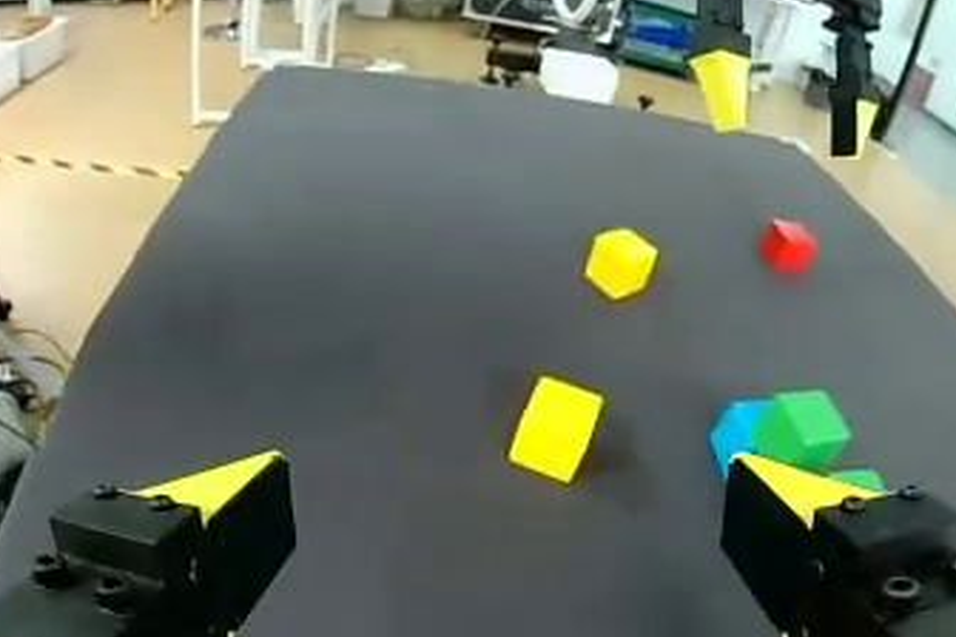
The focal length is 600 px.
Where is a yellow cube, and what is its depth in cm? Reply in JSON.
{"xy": [556, 427], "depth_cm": 24.6}
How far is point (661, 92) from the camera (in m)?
3.635
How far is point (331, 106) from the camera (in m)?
0.538
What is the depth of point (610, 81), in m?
2.501
